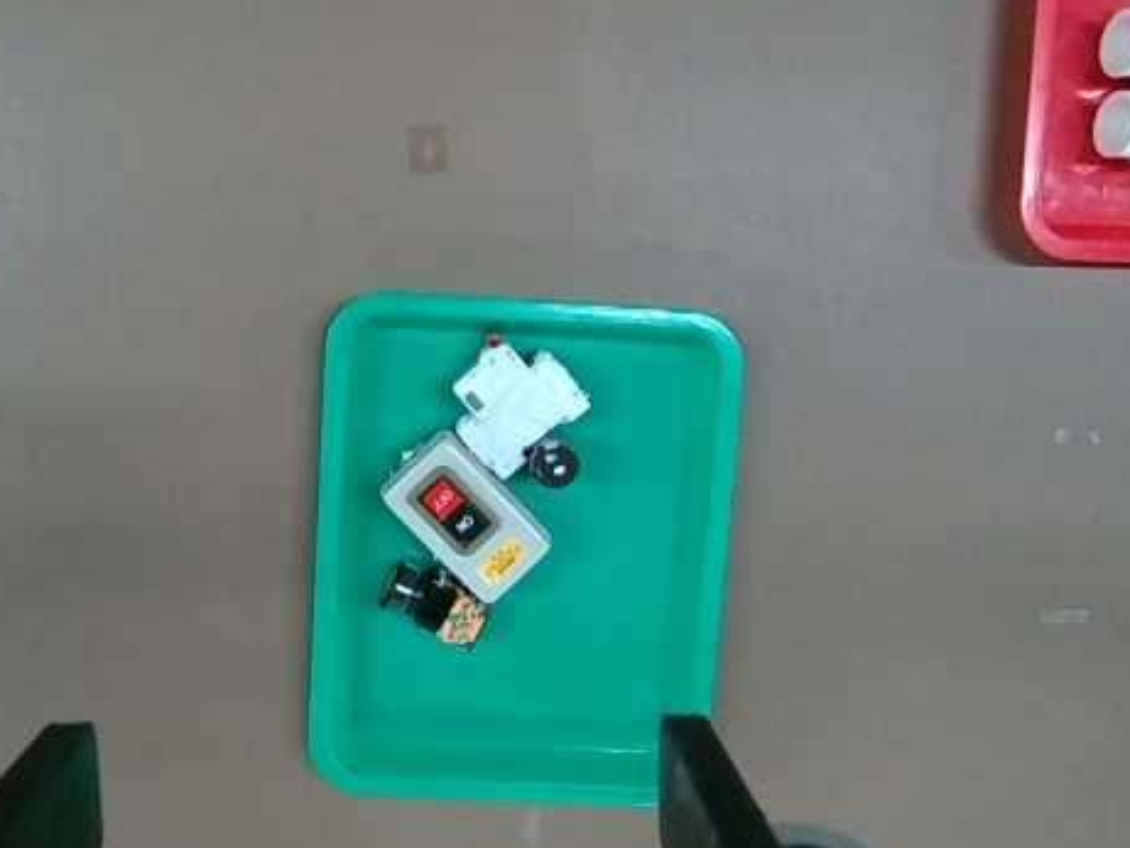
**Question:** Before I do anything, I need to know how wide the green tray is. Use mm. No need to be exact. Answer in JSON.
**Answer:** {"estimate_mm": 264}

